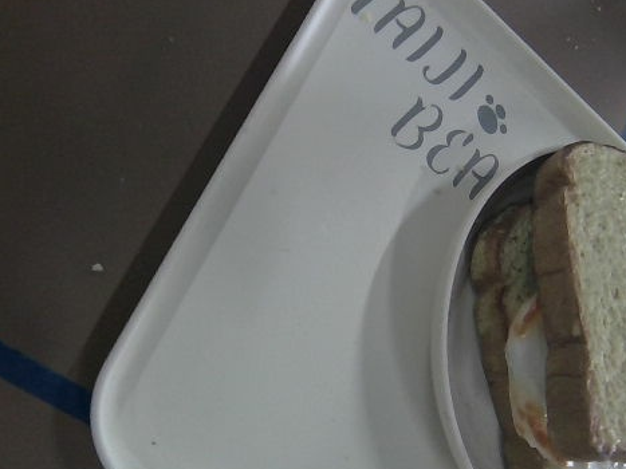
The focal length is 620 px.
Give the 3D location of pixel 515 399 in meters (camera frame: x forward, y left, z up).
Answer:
(0.269, -0.087, -0.071)

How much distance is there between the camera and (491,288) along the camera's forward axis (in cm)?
28.1

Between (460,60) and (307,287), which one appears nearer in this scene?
(307,287)

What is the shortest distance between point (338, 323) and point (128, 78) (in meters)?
0.13

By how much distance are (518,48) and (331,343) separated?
185 millimetres

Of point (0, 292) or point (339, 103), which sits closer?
point (0, 292)

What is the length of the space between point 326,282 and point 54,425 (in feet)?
0.38

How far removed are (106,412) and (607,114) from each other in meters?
0.32

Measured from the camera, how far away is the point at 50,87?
21.6cm

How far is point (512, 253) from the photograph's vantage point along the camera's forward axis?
10.99 inches

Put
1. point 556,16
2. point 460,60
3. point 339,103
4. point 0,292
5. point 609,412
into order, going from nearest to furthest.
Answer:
point 0,292 → point 609,412 → point 339,103 → point 460,60 → point 556,16

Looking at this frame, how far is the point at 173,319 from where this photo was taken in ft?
0.73

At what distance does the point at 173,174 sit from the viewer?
0.765ft

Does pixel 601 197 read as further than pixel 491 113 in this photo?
No

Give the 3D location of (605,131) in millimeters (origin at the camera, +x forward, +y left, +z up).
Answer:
(347, -159, 56)

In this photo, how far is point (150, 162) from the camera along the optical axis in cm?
23.0

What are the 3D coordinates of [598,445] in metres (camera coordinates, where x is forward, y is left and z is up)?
(0.232, -0.105, -0.078)

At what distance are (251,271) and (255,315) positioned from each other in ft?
0.06

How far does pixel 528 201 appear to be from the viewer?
29.2 cm

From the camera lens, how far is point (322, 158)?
26.4 centimetres

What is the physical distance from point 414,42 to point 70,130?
0.544ft

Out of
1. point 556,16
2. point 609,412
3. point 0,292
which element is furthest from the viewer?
point 556,16

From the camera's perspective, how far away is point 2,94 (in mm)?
208
